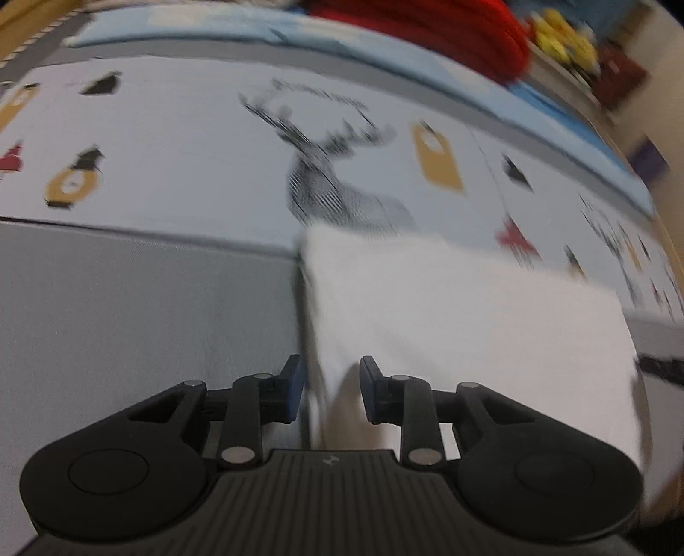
Prompt: How far apart, point to point, are the printed bed cover at <193, 163> and the point at <517, 295>? Give it in millimetres.
Response: 331mm.

Prompt: How far does the printed bed cover at <193, 163> lie from the point of view of this shot? Give it in millimetres.
Response: 251mm.

Prompt: what's the real distance the point at <231, 215> to the point at <73, 300>
Give it in millimetres.
Response: 140mm.

